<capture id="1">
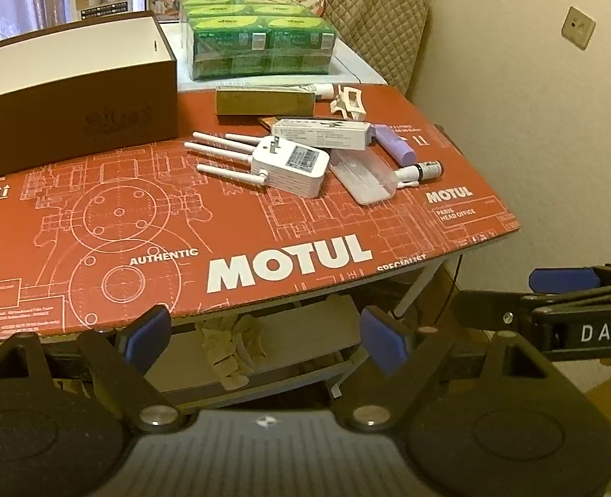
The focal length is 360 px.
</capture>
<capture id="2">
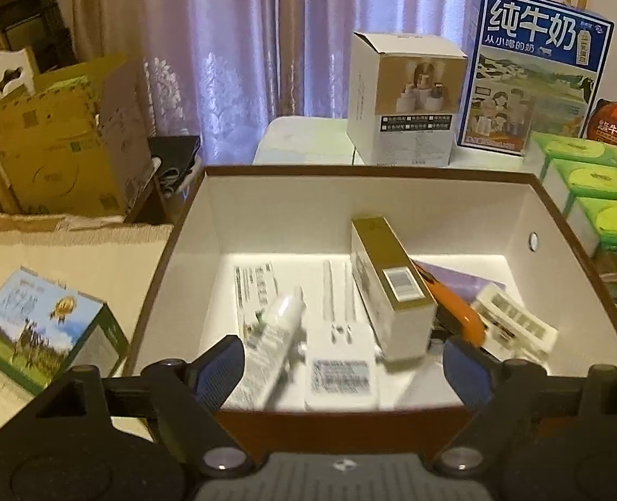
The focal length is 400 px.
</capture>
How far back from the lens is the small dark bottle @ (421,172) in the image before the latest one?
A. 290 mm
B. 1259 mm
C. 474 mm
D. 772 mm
C
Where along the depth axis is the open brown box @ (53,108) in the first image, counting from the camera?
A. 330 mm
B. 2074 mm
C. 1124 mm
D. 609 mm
A
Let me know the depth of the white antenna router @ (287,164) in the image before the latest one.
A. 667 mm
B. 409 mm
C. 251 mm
B
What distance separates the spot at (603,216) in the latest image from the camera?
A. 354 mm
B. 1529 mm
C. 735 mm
A
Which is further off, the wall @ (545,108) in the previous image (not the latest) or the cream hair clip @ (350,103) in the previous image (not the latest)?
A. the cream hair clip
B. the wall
B
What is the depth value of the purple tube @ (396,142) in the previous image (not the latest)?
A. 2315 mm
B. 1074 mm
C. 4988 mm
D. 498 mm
D
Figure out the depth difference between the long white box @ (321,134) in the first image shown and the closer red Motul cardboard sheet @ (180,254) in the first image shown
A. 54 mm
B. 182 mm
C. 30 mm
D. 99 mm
D
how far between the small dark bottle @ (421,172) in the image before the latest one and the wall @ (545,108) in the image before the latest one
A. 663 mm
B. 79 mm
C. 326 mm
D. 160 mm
A
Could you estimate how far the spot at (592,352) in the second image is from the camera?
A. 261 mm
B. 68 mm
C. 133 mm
A
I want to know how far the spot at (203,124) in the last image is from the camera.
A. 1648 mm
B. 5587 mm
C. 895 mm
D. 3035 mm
A
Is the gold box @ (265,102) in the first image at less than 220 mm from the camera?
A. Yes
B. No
B
